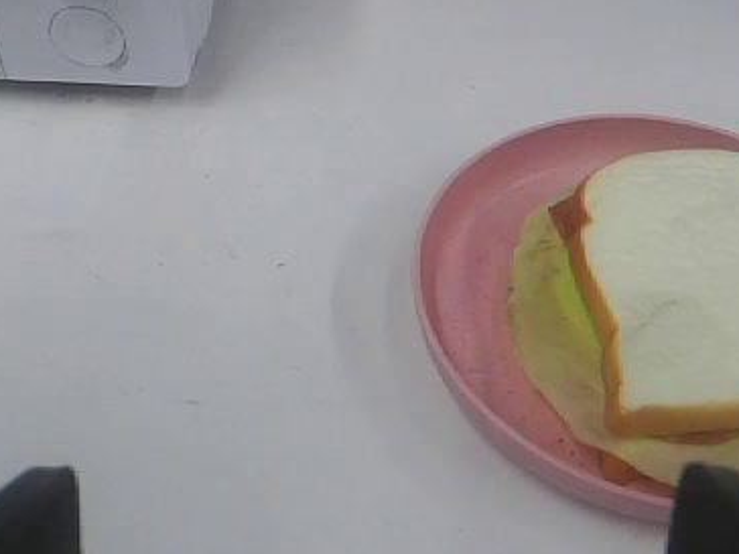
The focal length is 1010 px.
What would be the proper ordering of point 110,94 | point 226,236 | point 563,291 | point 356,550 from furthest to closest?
1. point 110,94
2. point 226,236
3. point 563,291
4. point 356,550

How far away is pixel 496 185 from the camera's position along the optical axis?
47.5 cm

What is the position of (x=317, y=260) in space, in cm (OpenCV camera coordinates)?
(-2.4, -0.7, 46.4)

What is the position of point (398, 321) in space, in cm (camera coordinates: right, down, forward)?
(1.3, 1.9, 44.1)

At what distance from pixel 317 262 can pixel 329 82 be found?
128 millimetres

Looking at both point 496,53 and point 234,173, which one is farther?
point 496,53

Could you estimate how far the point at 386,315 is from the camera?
1.456 ft

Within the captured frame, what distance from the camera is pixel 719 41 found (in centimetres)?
57.4

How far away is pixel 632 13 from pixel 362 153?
0.198 m

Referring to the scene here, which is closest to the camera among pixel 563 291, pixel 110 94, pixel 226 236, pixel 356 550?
pixel 356 550

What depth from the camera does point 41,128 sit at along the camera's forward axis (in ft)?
1.698

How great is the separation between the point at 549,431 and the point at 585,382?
2.6 centimetres

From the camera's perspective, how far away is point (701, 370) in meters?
0.368

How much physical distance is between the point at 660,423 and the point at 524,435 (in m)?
0.057

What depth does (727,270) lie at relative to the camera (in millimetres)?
397

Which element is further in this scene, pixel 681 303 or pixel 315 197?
pixel 315 197

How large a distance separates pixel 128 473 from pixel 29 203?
0.159 metres

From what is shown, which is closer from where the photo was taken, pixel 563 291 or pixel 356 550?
pixel 356 550

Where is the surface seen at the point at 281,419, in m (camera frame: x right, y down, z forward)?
(-0.036, 0.057, 0.409)

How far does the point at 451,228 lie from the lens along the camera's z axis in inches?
17.99

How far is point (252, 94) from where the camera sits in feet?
1.764

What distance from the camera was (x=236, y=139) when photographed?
0.515 metres

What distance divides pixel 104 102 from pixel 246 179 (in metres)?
0.096
